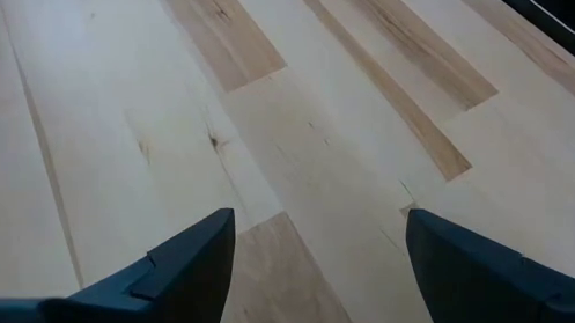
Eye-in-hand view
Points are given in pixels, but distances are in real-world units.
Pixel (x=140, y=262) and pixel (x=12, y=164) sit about 6.1 in from each other.
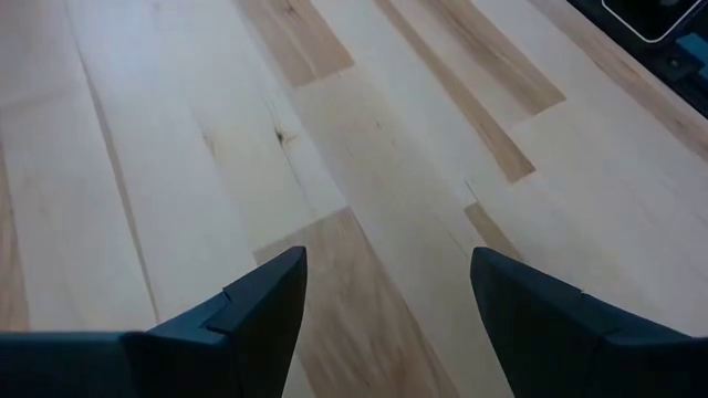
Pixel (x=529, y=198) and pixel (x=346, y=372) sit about 4.4 in from each other.
